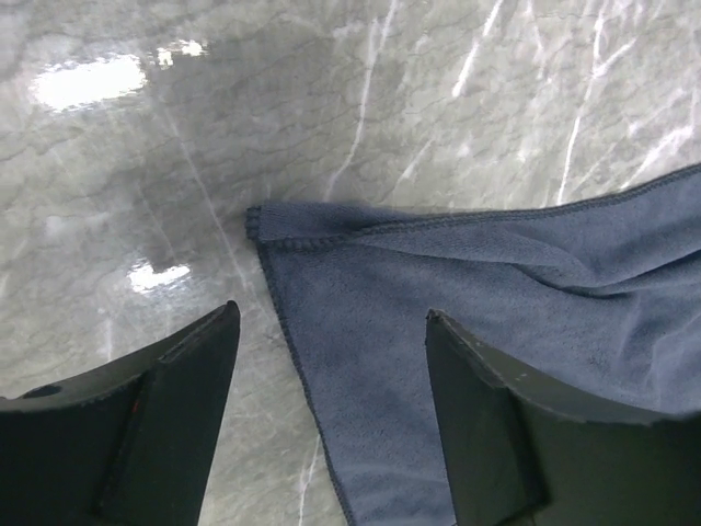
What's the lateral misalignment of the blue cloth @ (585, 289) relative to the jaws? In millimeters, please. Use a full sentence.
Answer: The lateral offset of the blue cloth @ (585, 289) from the gripper fingertips is 151 mm right.
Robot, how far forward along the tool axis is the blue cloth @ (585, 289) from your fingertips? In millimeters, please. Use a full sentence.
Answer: The remaining forward travel before the fingers are even with the blue cloth @ (585, 289) is 77 mm.
